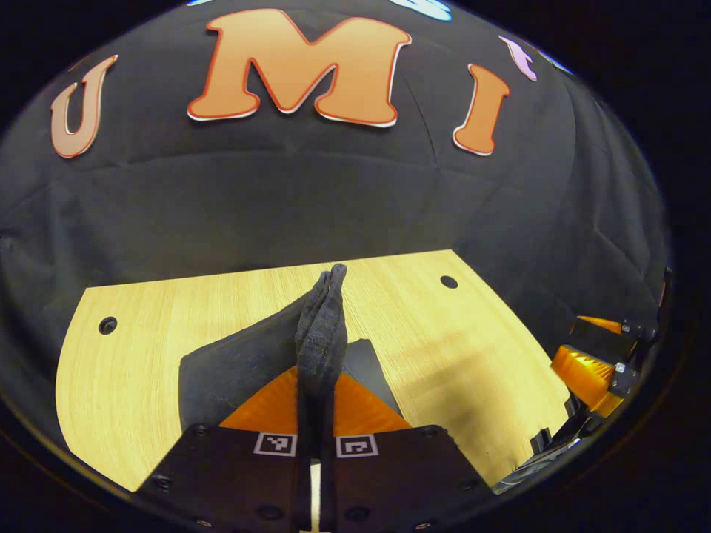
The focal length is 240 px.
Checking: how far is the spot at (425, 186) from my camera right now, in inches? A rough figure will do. Depth: 16 in.
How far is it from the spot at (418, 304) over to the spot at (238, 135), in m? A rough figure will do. 0.53 m
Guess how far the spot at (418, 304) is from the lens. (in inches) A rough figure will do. Approximately 21 in.
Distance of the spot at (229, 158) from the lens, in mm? Around 319 mm.
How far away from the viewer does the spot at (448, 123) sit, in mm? 309 mm or so.
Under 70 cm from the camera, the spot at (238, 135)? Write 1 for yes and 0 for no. 1
